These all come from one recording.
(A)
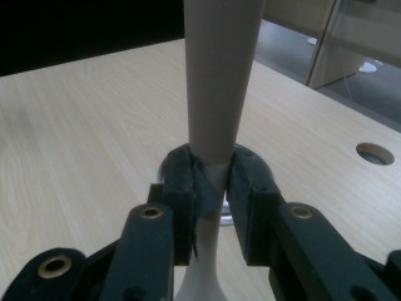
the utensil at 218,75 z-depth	70mm
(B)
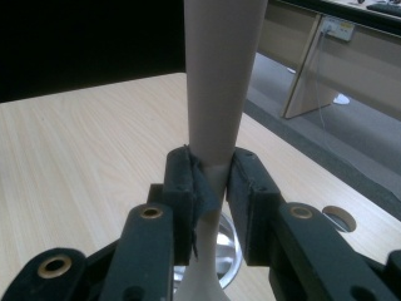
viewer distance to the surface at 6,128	487mm
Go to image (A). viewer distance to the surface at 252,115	467mm
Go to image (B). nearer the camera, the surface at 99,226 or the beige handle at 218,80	the beige handle at 218,80
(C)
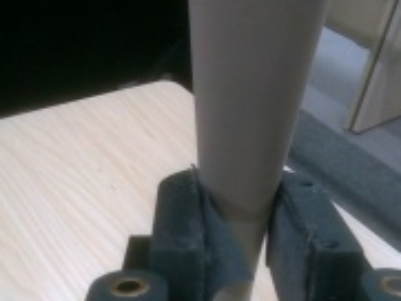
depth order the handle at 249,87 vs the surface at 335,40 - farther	the surface at 335,40
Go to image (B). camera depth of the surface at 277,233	73mm
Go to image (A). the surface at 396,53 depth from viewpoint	1444mm
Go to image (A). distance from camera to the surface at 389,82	2072mm
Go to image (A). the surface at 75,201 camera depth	314mm
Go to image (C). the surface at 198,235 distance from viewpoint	79mm
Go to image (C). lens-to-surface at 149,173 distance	570mm
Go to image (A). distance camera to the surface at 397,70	2211mm
